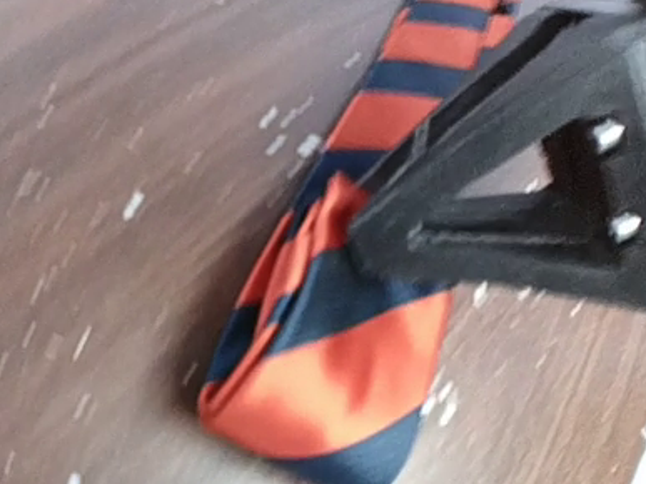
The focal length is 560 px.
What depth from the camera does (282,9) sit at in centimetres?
19.8

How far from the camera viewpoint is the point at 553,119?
0.350 ft

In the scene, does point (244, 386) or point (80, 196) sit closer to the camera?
point (244, 386)

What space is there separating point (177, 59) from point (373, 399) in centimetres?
11.6

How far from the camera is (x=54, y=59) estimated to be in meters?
0.14

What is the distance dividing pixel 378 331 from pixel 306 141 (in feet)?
0.24

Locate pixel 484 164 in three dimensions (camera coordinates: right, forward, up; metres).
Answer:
(0.035, 0.117, 0.017)

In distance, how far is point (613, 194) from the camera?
109 millimetres

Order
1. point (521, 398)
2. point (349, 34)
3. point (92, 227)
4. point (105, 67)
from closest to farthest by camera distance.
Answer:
1. point (92, 227)
2. point (105, 67)
3. point (521, 398)
4. point (349, 34)

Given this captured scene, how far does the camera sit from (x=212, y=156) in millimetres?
156

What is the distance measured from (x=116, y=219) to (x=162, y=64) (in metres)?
0.06

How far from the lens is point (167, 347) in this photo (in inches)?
5.05

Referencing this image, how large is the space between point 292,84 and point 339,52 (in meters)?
0.03

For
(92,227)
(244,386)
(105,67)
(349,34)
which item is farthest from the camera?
(349,34)

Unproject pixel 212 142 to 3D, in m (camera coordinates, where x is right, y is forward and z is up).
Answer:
(-0.031, 0.158, 0.029)

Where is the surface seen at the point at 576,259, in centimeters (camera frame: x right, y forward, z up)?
(5.9, 12.2, -0.3)

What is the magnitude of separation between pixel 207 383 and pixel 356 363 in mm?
33

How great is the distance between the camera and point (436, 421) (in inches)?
6.25

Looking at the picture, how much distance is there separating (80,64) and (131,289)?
7.0 cm

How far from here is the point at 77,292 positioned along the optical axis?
0.12m

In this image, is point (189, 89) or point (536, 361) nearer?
point (189, 89)

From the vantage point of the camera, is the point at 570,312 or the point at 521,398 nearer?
the point at 521,398

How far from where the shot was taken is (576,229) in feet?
0.44
